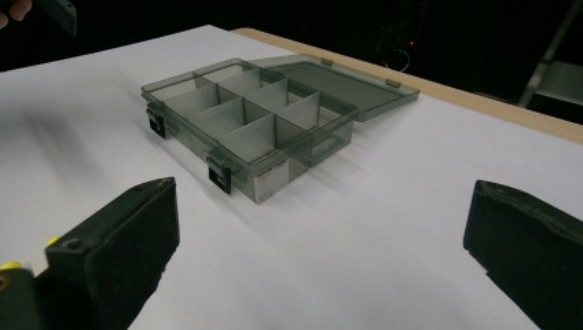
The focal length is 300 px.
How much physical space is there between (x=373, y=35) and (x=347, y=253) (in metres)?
1.370

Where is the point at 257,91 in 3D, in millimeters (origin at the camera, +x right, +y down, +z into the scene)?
(-35, -77, 315)

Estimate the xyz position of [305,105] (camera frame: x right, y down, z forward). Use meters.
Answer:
(0.015, -0.060, 0.302)

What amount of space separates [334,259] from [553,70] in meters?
1.588

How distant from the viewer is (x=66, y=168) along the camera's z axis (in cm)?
28.7

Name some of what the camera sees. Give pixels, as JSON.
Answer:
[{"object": "box", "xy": [255, 117]}]

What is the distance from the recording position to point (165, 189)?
0.083 meters

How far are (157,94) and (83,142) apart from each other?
95 mm

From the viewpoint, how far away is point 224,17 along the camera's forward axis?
1084mm

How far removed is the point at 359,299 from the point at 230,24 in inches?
44.91

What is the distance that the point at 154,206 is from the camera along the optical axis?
0.078 m

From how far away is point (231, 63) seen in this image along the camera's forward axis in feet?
1.272

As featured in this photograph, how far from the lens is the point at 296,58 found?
1.602 ft

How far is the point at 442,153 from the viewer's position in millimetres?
291

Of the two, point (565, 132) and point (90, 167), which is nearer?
point (90, 167)

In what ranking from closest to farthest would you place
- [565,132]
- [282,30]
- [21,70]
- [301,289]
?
[301,289] → [565,132] → [21,70] → [282,30]

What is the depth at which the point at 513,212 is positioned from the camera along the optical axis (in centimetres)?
7.2

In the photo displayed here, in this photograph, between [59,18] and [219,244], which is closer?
[219,244]
